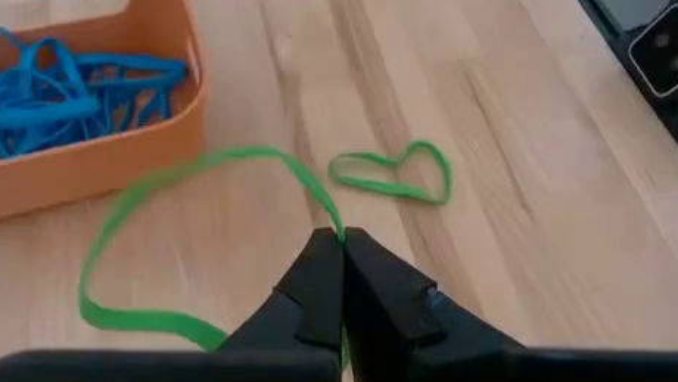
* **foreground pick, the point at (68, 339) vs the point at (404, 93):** point at (68, 339)
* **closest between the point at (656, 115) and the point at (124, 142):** point at (124, 142)
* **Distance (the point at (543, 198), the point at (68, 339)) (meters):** 0.254
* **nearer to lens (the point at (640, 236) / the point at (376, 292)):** point at (376, 292)
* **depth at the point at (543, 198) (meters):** 0.277
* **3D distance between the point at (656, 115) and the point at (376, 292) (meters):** 0.316
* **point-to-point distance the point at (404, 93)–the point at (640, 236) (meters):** 0.151
